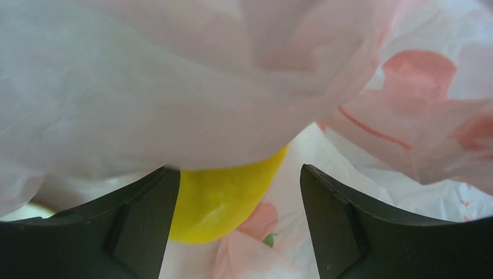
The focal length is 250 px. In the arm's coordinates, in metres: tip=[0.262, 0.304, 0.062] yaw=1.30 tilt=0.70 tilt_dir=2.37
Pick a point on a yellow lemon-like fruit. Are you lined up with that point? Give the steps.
Yellow lemon-like fruit: pixel (221, 193)
Going straight down, the gripper lands at: (219, 149)
Error right in the image ≈ -0.005 m
Error up in the image ≈ -0.023 m
Image right, in the arm's axes = (cos(yaw), sin(yaw)) = (cos(1.30), sin(1.30)) = (0.267, 0.964)
Image up, in the arm's axes = (-sin(yaw), cos(yaw)) = (-0.964, 0.267)
Move = error right × image right + error up × image up = -0.005 × (0.267, 0.964) + (-0.023) × (-0.964, 0.267) = (0.021, -0.011) m
Goal = tip + move = (0.262, 0.304) + (0.021, -0.011) = (0.283, 0.293) m
Length of the move = √(0.021² + (-0.011)²) = 0.024 m
Lined up (within 0.02 m)? 0.024 ≥ 0.02, so no
